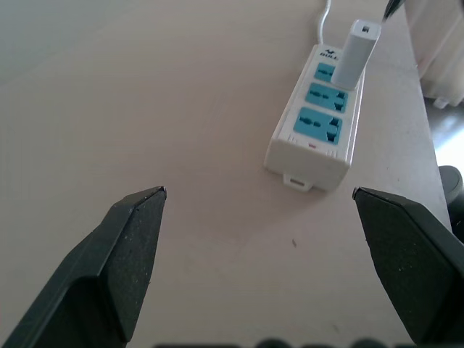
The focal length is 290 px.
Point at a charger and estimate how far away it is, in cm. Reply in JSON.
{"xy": [312, 144], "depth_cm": 20.0}
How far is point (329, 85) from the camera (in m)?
0.243
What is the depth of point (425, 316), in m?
0.067
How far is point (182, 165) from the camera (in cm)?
22.3
